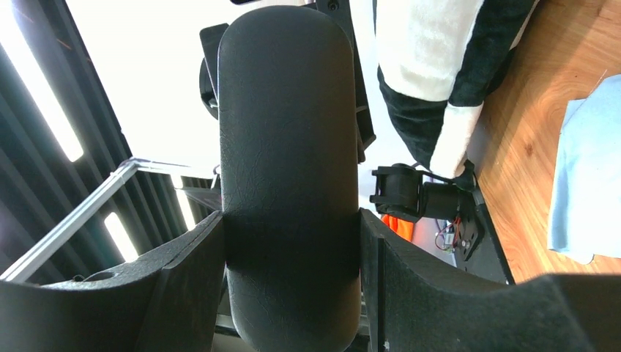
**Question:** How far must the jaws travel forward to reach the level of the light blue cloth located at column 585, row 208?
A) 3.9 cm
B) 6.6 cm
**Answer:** B

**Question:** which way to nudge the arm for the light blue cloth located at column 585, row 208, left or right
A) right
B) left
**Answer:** A

